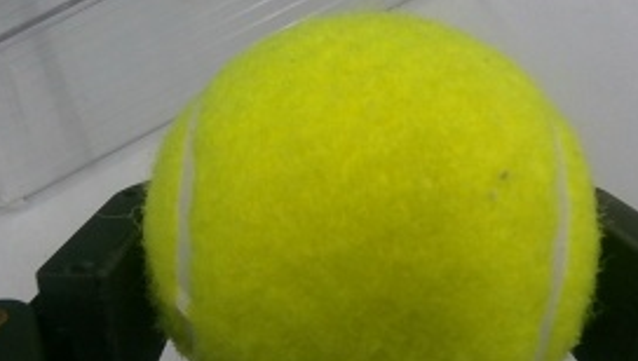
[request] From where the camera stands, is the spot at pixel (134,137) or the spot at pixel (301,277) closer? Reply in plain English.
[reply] The spot at pixel (301,277).
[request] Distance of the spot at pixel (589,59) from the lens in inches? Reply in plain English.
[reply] Close to 8.8 inches.
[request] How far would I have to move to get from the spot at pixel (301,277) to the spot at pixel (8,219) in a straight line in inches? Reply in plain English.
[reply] 8.4 inches
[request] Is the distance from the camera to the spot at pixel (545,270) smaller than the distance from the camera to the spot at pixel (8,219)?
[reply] yes
